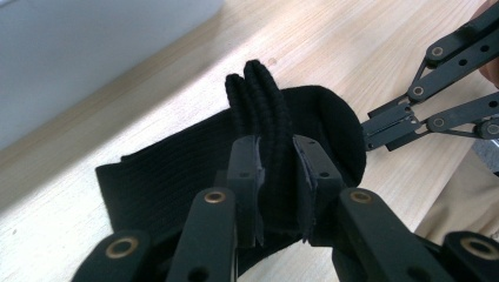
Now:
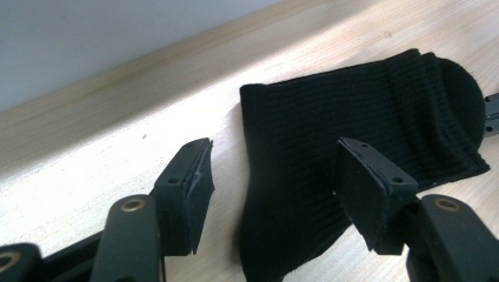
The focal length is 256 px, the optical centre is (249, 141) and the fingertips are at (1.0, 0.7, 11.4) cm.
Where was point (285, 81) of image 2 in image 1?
[153, 144]
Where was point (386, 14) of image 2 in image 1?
[270, 40]
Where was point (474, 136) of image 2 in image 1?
[356, 156]
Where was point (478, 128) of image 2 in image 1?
[358, 148]
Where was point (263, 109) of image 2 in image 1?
[121, 184]
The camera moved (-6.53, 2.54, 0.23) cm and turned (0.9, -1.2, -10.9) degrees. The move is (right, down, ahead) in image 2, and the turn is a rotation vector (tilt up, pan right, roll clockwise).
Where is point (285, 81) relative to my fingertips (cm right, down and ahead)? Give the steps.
Same point in image 1: (153, 144)
Lens distortion: small
Without the rotation = (153, 144) rotated by (-0.9, 1.2, 10.9) degrees = (160, 130)
Shift in x = 160 − 285 = -125 px
Pixels from centre = 160 − 249 = -89 px
Depth = (focal length × move right − pixels from centre × move ahead) / shift = (256 × (-6.53) − (-89) × 0.23) / (-125) = (-1671.68 − (-20.47)) / (-125) = -1651.21 / (-125) = 13.2 cm
Right of the camera = (x − centre x) × depth / focal length = (285 − 249) × 13.2 / 256 = 1.9 cm
Down from the camera = (y − centre y) × depth / focal length = (81 − 141) × 13.2 / 256 = -3.1 cm
Offset = (right, down, depth) − fingertips = (1.9, -3.1, 13.2) − (1.0, 0.7, 11.4) = (0.9, -3.8, 1.8) cm
If I closed now, would that point be between the fingertips? no
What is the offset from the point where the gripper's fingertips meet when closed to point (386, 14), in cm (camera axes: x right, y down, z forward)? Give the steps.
Same point in image 1: (270, 40)
Lens distortion: small
Without the rotation = (270, 40) rotated by (-0.9, 1.2, 10.9) degrees = (294, 51)
Shift in x = 294 − 386 = -92 px
Pixels from centre = 294 − 249 = 45 px
Depth = (focal length × move right − pixels from centre × move ahead) / shift = (256 × (-6.53) − 45 × 0.23) / (-92) = (-1671.68 − 10.35) / (-92) = -1682.03 / (-92) = 18.3 cm
Right of the camera ≈ 9.9 cm
Down from the camera ≈ -9.2 cm
Offset = (right, down, depth) − fingertips = (9.9, -9.2, 18.3) − (1.0, 0.7, 11.4) = (8.9, -9.9, 6.9) cm
If I closed now, would that point be between the fingertips? no
